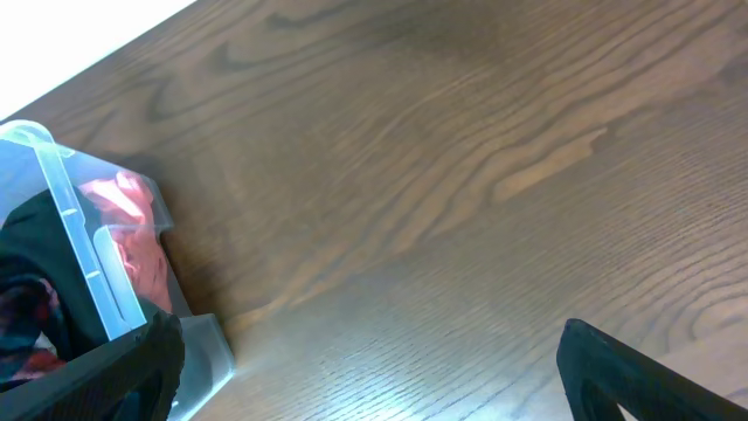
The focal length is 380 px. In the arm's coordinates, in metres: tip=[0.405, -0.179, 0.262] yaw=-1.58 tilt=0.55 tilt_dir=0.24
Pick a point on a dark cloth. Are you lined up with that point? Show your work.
Dark cloth: pixel (32, 319)
Going straight down, the gripper lands at: (415, 276)
Gap right in the image ≈ -0.287 m
Gap up in the image ≈ -0.031 m
Image right, in the arm's axes = (cos(yaw), sin(yaw)) = (cos(-1.58), sin(-1.58)) = (-0.009, -1.000)
Image up, in the arm's axes = (-sin(yaw), cos(yaw)) = (1.000, -0.009)
Move = gap right × image right + gap up × image up = -0.287 × (-0.009, -1.000) + (-0.031) × (1.000, -0.009) = (-0.028, 0.287) m
Target = tip + move = (0.405, -0.179) + (-0.028, 0.287) = (0.377, 0.108) m
Distance to move = √((-0.028)² + 0.287²) = 0.288 m
Lined up (within 0.02 m)? 0.288 ≥ 0.02, so no
